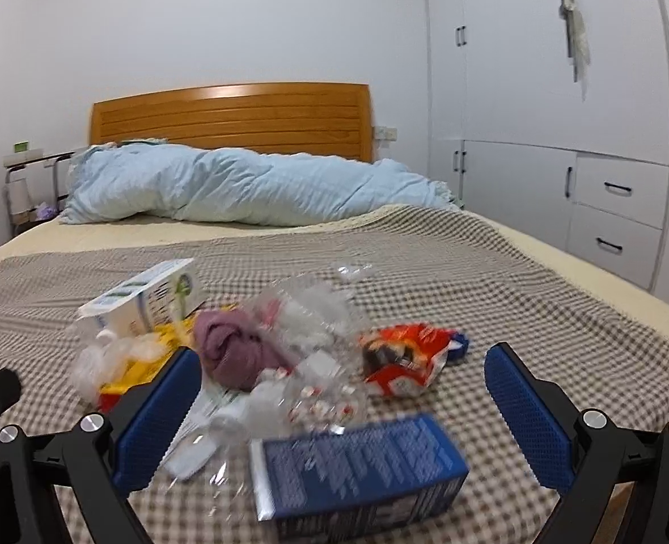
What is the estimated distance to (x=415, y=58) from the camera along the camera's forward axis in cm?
198.2

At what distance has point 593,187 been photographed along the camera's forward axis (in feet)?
3.224

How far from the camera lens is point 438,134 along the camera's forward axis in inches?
81.14

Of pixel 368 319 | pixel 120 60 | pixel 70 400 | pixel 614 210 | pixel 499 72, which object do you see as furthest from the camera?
pixel 120 60

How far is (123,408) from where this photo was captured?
7.7 centimetres

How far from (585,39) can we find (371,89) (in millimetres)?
1423

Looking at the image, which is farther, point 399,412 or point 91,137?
point 91,137

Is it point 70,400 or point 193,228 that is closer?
point 70,400

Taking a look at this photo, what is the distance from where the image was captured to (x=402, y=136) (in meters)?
2.154

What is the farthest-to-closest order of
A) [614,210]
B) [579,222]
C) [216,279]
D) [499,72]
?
[499,72]
[579,222]
[614,210]
[216,279]

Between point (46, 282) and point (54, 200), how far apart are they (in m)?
1.353

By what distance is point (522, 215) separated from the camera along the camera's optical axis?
1415mm

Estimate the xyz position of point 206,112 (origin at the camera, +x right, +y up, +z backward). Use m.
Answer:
(-0.757, 0.914, -1.787)

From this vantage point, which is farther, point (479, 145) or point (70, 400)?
point (479, 145)

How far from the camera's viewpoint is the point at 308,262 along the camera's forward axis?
27.64 inches

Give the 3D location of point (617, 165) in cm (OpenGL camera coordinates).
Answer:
(95.6, 34.2, -85.3)

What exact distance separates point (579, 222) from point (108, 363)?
1429 mm

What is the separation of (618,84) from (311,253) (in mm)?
1146

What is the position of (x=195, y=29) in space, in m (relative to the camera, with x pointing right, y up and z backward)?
(-0.871, 1.467, -1.640)

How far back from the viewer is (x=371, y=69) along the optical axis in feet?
6.420

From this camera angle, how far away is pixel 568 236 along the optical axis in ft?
3.782

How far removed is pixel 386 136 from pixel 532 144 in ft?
3.464

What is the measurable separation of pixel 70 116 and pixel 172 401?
8.060ft
